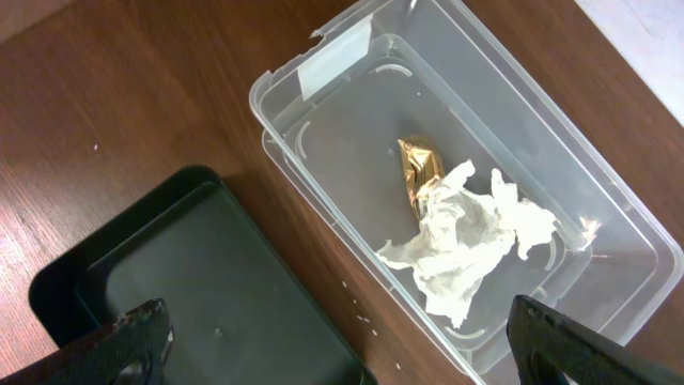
1. What distance is point (307, 232) from the camera at, in mm?
348 mm
2. I want to know how far point (361, 35) is from point (34, 287). I need it in mm.
350 mm
3. Along the viewing direction, how far away is point (361, 35), in mm?
308 mm
4. Which is the closer of the two, point (34, 287) or point (518, 56)?
point (34, 287)
5. Quick one: depth of point (148, 149), in mm?
348 mm
6. Find the distance between point (622, 67) and the camera. I need it in mm.
393 mm
7. does the camera sit more than 700 mm from point (273, 148)
Answer yes or no.
no
